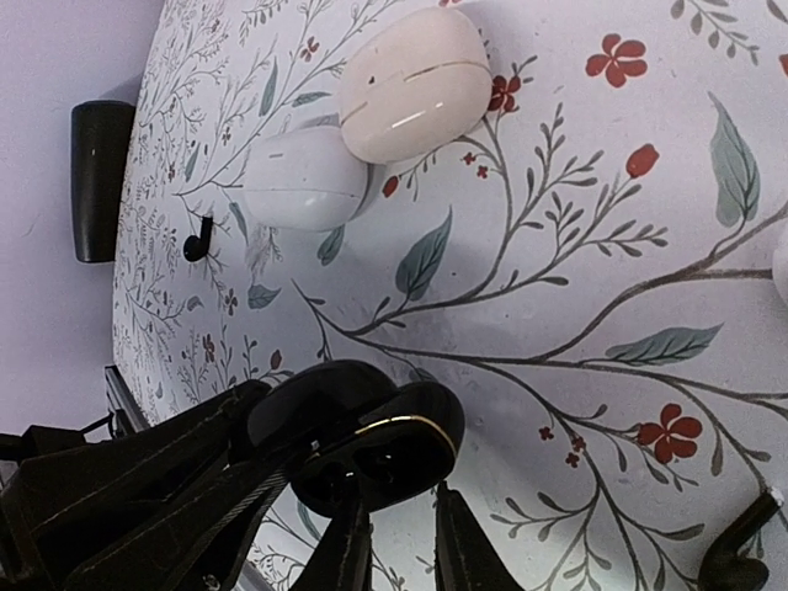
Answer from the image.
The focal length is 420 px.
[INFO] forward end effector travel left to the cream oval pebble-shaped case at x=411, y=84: 57 mm
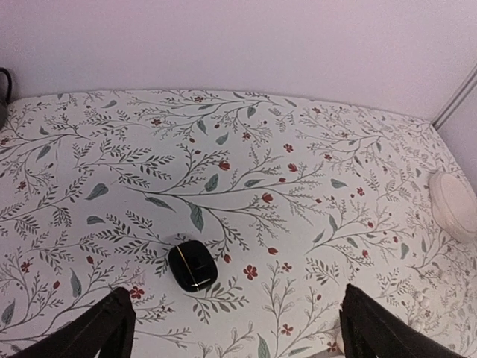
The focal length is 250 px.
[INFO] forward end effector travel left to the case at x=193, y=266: 117 mm
